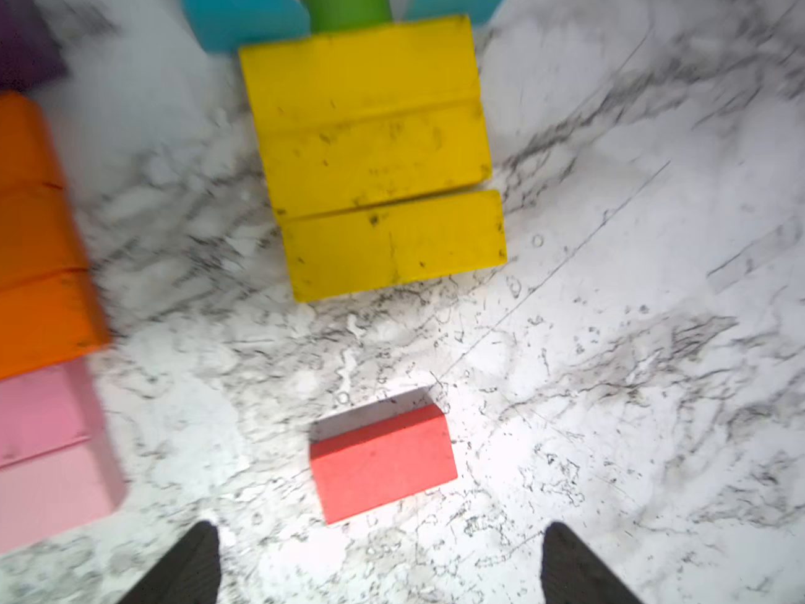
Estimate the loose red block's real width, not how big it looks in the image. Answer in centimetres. 3.2cm
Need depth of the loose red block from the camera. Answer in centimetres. 17.5cm
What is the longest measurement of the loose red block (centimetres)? 5.8cm
